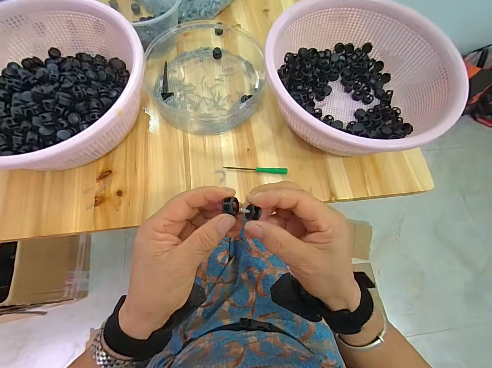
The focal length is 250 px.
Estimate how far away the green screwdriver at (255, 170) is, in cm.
39.6
